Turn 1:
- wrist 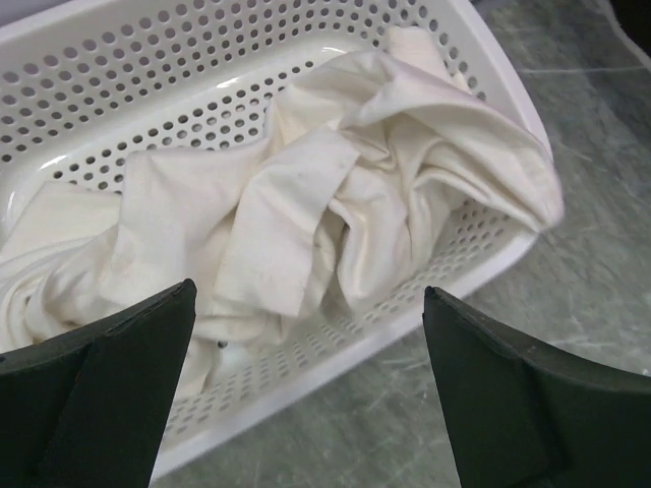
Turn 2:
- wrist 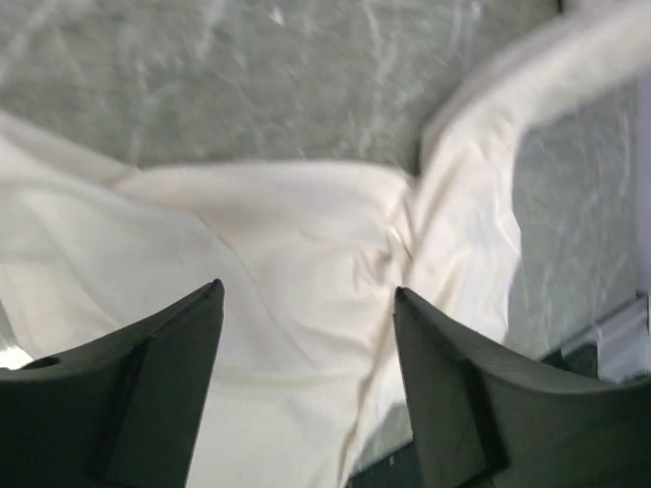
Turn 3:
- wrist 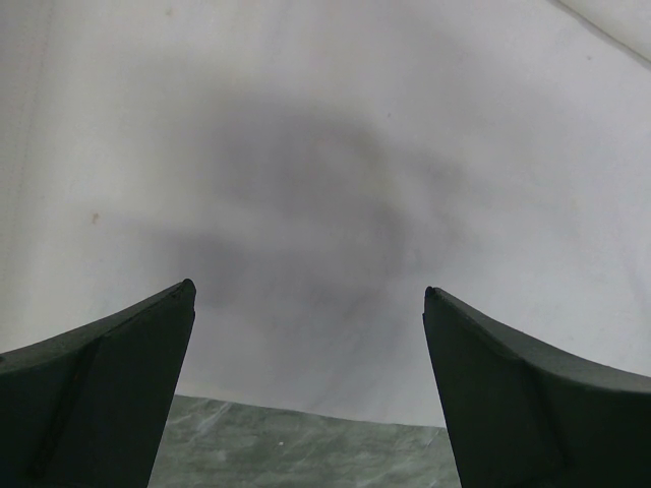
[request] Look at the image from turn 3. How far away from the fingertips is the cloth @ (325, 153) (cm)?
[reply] 6.8 cm.
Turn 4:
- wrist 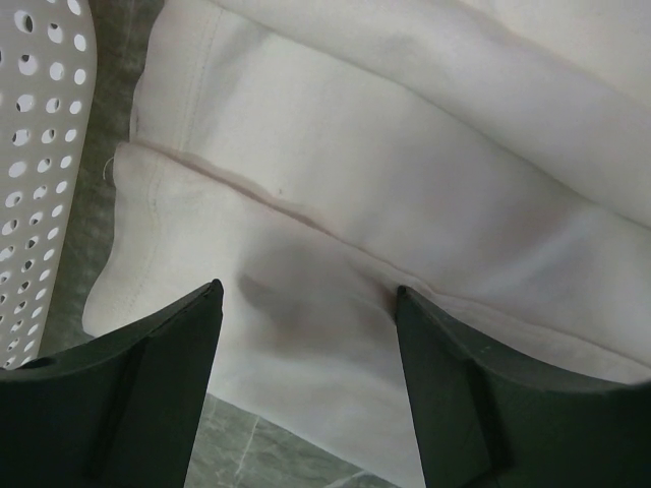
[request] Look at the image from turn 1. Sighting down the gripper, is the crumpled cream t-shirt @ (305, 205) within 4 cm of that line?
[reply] Yes.
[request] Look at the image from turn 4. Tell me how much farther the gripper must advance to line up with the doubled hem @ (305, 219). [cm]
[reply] 2.4 cm.
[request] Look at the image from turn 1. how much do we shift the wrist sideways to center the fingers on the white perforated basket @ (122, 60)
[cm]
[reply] 12.5 cm to the left.
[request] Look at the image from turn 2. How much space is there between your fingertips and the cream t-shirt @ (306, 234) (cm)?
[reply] 18.6 cm.
